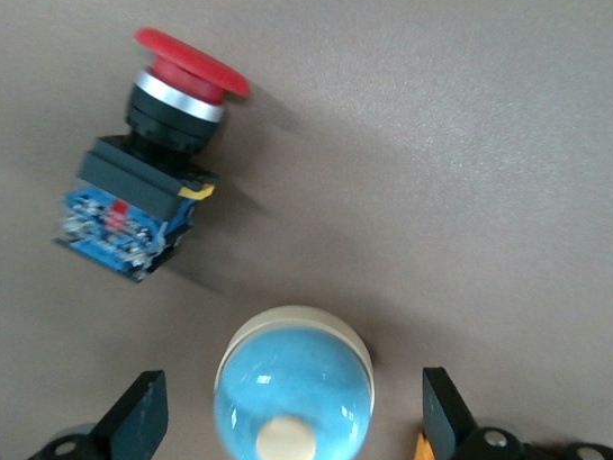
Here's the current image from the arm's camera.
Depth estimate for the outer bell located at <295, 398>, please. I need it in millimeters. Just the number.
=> 147
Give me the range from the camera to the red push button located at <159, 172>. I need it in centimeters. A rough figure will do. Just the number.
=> 14
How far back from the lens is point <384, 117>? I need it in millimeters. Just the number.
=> 159
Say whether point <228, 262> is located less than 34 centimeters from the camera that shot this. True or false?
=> true
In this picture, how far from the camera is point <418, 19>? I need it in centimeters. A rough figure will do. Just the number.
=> 15
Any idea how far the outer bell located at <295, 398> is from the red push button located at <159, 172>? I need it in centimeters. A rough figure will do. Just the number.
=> 9
